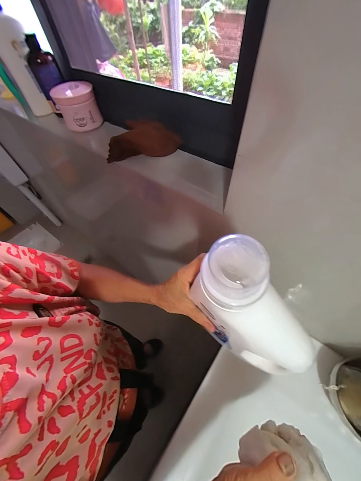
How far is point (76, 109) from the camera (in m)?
0.46
